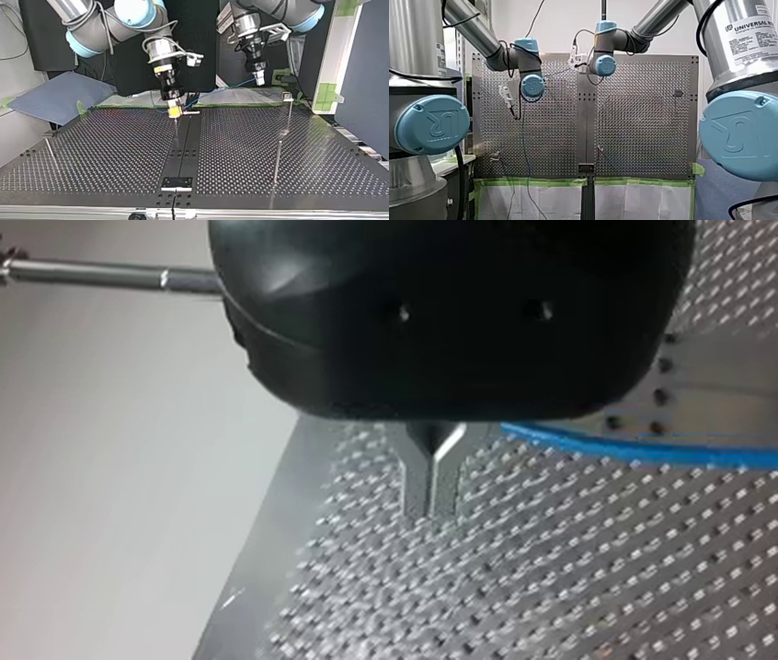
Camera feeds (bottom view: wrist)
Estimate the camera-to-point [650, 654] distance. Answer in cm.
The camera is 39.9 centimeters from point [650, 654].

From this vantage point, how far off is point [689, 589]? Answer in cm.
It's 41.6 centimeters away.

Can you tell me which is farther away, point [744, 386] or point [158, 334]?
Point [158, 334] lies farther out.

